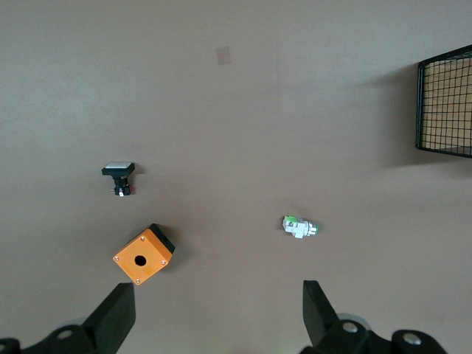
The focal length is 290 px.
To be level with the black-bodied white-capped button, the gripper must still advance 36.1 cm.
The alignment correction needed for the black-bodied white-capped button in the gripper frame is 20.8 cm left and 3.6 cm up.
